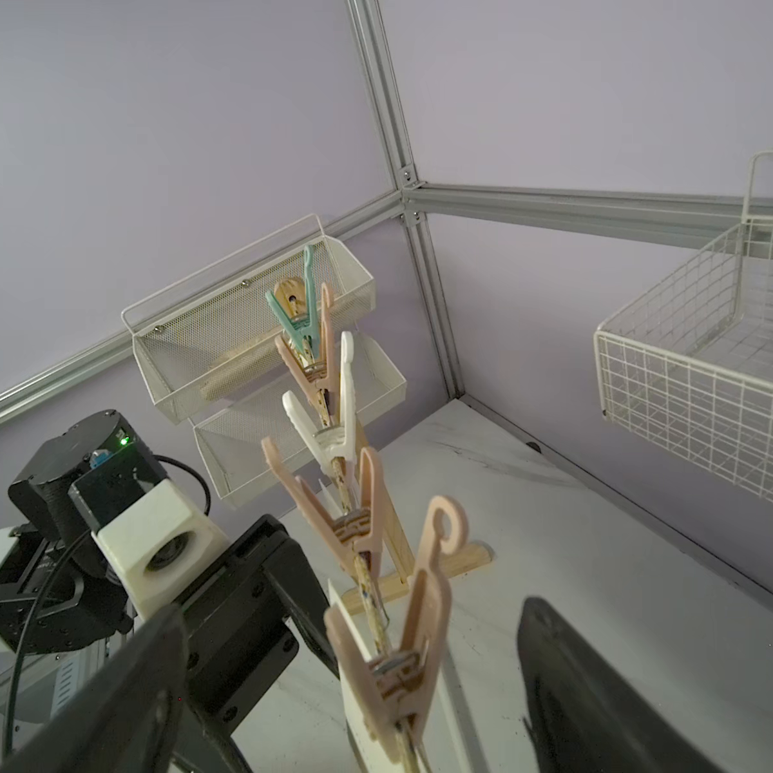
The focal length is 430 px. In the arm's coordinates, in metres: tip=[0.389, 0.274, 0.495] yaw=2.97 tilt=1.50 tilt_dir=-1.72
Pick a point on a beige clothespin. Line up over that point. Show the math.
Beige clothespin: pixel (390, 683)
Where the gripper would land: (403, 737)
Offset right in the image: about -0.002 m
Offset up in the image: about 0.010 m
Image right, in the arm's axes = (cos(yaw), sin(yaw)) = (cos(2.97), sin(2.97)) = (-0.985, 0.171)
Image up, in the arm's axes = (-sin(yaw), cos(yaw)) = (-0.171, -0.985)
Move = offset right * image right + offset up * image up = -0.002 * (-0.985, 0.171) + 0.010 * (-0.171, -0.985) = (0.000, -0.010) m
Goal = tip + move = (0.389, 0.274) + (0.000, -0.010) = (0.389, 0.264) m
Distance to move = sqrt(0.000^2 + (-0.010)^2) = 0.010 m
Already lined up (within 0.02 m)? 0.010 < 0.02, so yes
